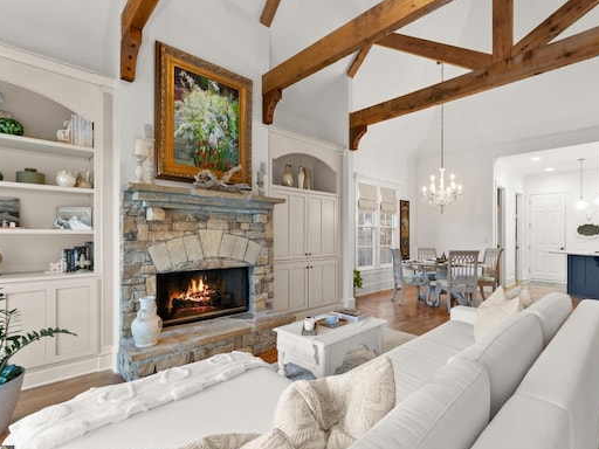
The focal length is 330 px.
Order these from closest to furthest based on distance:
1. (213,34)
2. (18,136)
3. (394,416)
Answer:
(394,416) < (18,136) < (213,34)

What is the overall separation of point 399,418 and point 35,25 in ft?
14.1

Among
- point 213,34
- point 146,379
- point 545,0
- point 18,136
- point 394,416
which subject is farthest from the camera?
point 545,0

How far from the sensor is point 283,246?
4571 millimetres

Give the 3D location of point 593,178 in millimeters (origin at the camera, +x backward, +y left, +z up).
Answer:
(-7333, -6910, 1084)

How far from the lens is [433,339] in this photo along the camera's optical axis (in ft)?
8.19

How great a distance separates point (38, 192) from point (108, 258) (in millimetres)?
871

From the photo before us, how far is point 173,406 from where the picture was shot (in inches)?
65.9

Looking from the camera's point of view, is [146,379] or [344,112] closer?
[146,379]

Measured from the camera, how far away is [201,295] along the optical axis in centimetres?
377

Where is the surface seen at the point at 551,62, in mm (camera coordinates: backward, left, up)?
(-3476, -2802, 1797)

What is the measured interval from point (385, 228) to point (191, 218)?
485cm

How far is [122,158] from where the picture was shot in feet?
10.2

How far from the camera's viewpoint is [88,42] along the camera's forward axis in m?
3.44

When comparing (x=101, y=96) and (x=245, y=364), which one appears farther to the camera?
(x=101, y=96)

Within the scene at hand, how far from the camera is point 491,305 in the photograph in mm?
2391

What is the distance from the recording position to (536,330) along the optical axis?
1.58 meters

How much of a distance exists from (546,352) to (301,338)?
64.2 inches

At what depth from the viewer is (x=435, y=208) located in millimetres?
7625

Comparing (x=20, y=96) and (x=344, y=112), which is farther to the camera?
(x=344, y=112)

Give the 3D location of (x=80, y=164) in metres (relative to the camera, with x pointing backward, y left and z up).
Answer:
(-3.37, 2.17, 0.60)

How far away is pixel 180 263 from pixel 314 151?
8.52 feet

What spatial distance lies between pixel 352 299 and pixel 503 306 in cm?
322
